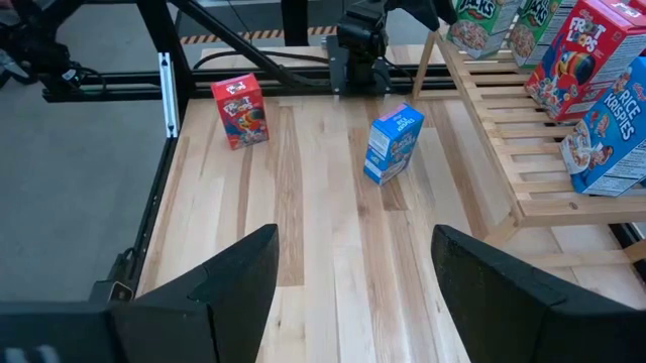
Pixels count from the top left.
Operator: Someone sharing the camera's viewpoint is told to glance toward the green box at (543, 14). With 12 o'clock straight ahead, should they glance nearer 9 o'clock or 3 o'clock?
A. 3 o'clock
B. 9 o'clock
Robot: A
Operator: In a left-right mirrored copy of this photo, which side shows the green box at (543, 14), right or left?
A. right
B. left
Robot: B
